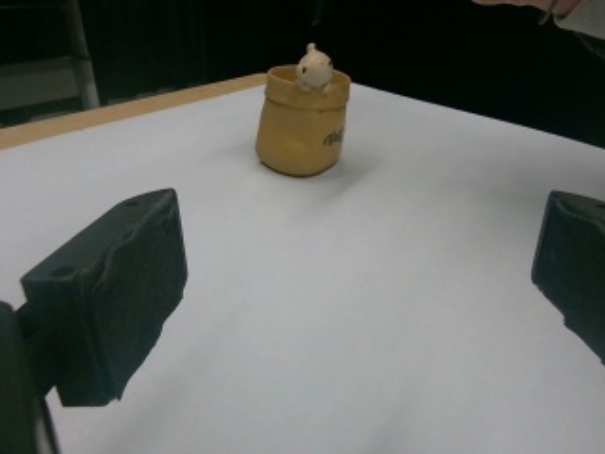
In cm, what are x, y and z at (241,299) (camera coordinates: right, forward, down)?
(-3.4, 23.4, 4.1)

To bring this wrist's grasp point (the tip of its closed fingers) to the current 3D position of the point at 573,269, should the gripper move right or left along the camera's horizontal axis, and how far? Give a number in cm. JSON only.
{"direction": "right", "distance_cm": 3.9}

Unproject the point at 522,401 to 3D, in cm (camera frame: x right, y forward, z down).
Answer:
(10.5, 18.7, 8.3)

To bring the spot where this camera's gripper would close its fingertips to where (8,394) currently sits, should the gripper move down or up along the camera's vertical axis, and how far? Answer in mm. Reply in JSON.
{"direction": "down", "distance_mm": 17}

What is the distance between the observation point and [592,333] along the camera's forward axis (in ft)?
0.26

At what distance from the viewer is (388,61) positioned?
3.004 feet

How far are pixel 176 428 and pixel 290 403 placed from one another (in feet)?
0.15

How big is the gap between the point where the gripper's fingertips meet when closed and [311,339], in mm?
117

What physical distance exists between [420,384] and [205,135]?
33.1 centimetres

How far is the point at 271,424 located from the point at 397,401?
0.06m

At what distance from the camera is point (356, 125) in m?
0.49

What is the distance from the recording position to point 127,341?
0.07m

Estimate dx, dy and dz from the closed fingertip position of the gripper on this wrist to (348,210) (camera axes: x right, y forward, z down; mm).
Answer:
(19, 214, -15)

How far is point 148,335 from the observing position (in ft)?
0.27

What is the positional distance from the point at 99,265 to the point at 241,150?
347 mm

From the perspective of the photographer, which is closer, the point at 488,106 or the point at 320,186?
the point at 320,186

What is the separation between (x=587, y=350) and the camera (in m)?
0.22

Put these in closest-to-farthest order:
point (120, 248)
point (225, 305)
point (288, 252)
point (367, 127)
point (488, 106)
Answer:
point (120, 248)
point (225, 305)
point (288, 252)
point (367, 127)
point (488, 106)

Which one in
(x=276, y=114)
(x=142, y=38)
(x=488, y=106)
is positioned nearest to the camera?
(x=276, y=114)

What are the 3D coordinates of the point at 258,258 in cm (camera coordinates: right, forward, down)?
(-2.8, 26.7, 2.0)

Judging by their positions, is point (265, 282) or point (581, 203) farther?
point (265, 282)

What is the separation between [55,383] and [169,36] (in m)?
2.82

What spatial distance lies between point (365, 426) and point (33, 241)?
0.23 m

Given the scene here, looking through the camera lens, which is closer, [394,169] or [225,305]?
[225,305]

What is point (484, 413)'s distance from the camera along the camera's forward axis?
0.595 feet

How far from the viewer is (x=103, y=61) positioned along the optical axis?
227.8 cm

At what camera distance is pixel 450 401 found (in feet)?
0.61
